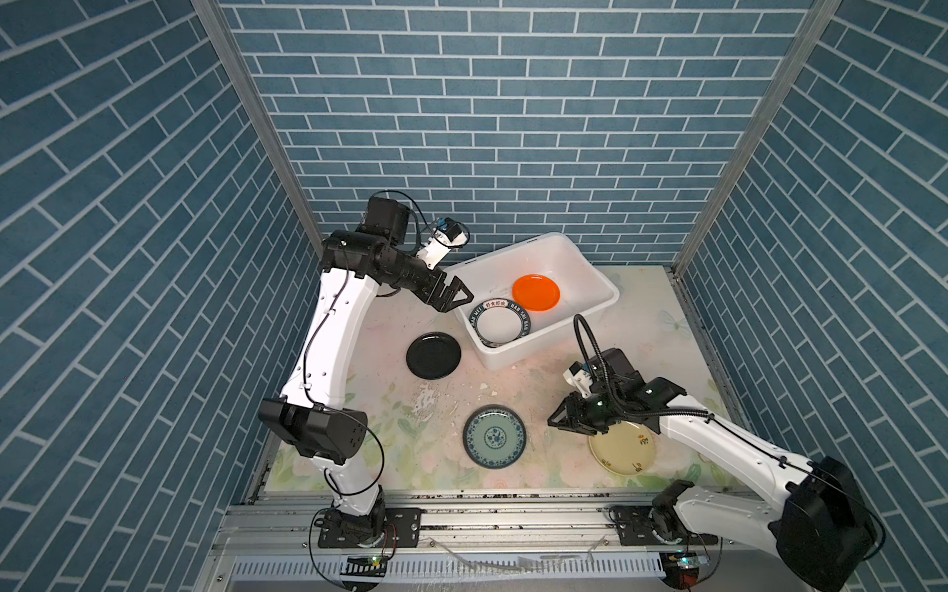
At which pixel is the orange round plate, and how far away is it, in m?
(533, 292), 1.153 m
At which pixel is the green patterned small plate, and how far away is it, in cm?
(494, 436), 87.0 cm
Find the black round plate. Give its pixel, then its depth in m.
(430, 355), 0.994 m
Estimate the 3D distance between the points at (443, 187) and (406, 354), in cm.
48.2
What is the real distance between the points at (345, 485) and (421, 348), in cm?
48.1
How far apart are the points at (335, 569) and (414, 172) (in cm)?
92.8
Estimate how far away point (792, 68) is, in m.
0.792
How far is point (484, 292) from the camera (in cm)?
115.4
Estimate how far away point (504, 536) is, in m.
0.742
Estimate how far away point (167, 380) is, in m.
0.632
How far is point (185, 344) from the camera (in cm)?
66.2
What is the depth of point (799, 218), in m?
0.791
